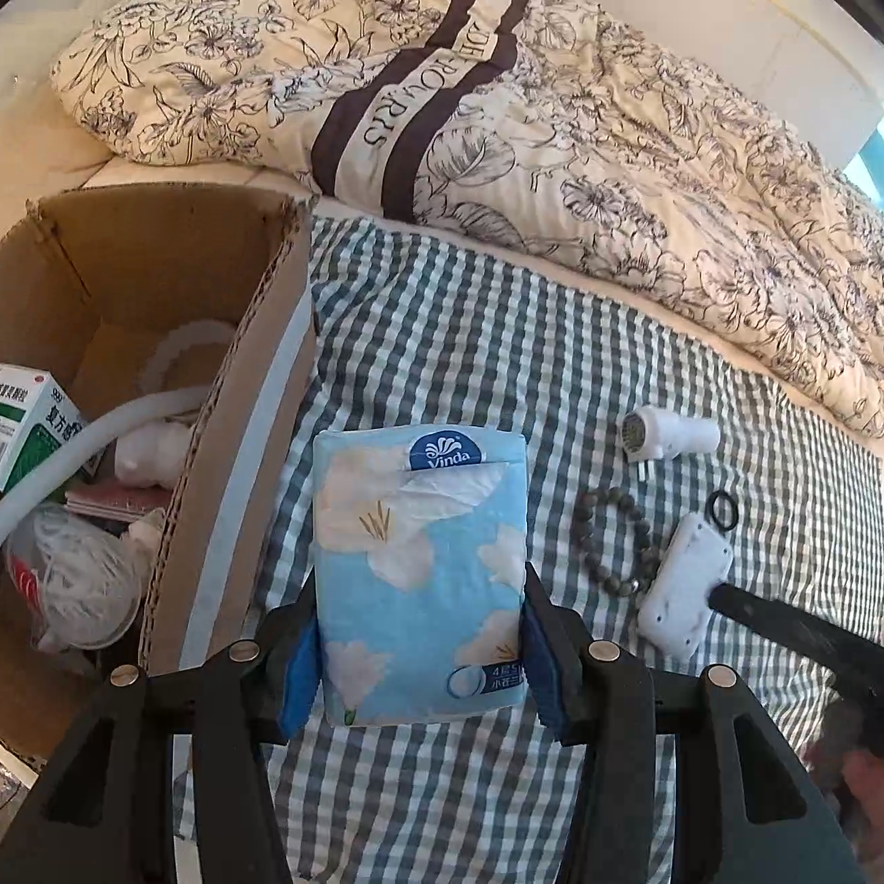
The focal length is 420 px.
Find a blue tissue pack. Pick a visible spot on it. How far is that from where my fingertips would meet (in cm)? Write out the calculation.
Where the fingertips would meet: pixel (429, 570), depth ~ 13.1 cm
Blue tissue pack: pixel (418, 578), depth ~ 9.6 cm
Forward = object depth - fingertip depth = 9.6 - 13.1 = -3.5 cm
Right of the fingertips ~ -0.3 cm
Down from the fingertips ~ -0.7 cm
Total distance = sqrt(forward**2 + right**2 + down**2) = sqrt((-3.5)**2 + (-0.3)**2 + (-0.7)**2) = 3.6 cm
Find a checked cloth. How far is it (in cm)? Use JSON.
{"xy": [493, 354], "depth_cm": 32.2}
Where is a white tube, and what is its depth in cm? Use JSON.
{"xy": [79, 452], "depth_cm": 18.4}
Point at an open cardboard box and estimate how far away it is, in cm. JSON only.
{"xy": [222, 434], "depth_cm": 15.2}
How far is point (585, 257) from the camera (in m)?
0.368
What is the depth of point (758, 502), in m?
0.315
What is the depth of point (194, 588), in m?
0.147
